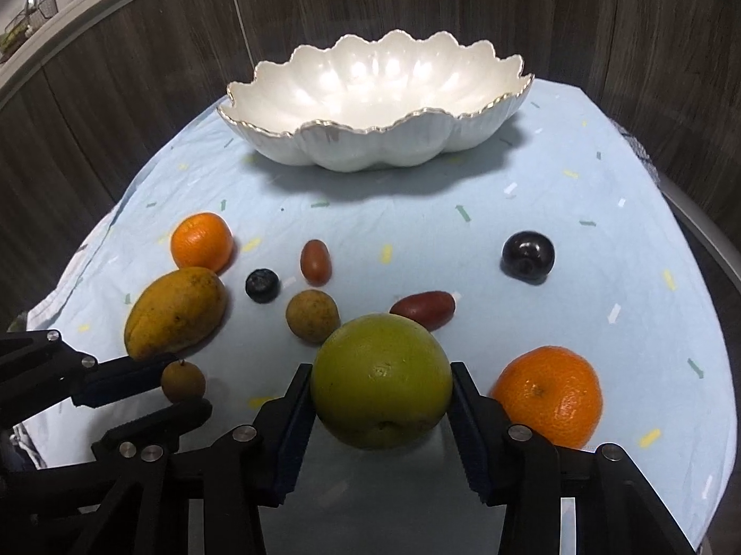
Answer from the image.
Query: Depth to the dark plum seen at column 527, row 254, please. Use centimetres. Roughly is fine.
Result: I'd say 16 centimetres.
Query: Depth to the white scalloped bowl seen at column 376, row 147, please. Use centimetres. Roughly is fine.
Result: I'd say 19 centimetres.
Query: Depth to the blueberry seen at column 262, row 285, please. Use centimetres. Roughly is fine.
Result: I'd say 18 centimetres.
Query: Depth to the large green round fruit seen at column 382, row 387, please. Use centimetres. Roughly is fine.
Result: I'd say 9 centimetres.
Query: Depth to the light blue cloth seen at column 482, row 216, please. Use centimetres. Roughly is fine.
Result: I'd say 20 centimetres.
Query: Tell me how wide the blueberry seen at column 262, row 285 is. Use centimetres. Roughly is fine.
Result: I'd say 2 centimetres.
